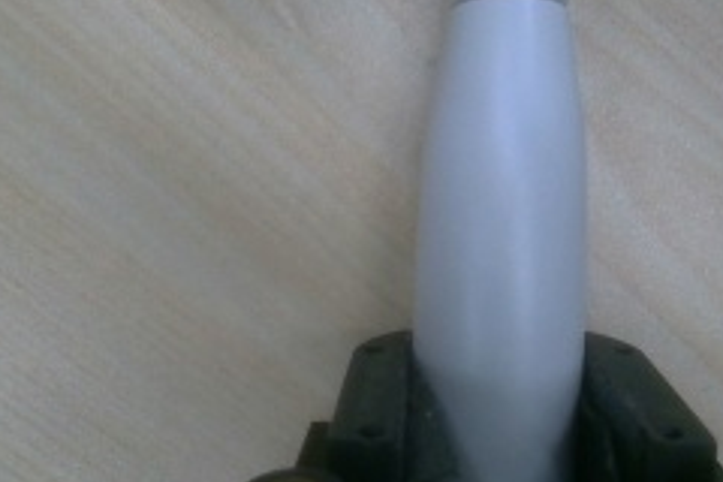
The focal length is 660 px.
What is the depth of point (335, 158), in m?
0.109
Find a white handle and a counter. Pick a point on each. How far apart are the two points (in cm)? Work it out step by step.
White handle: at (501, 281), depth ≈ 8.2 cm
Counter: at (19, 206), depth ≈ 10.9 cm
Gap in the image plane ≈ 7.9 cm
Depth gap = 10.9 - 8.2 = 2.7 cm
Distance = √(gap in the image plane² + depth gap²) = √(7.9² + 2.7²) = 8.3 cm
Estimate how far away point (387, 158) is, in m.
0.109
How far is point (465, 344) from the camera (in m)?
0.084
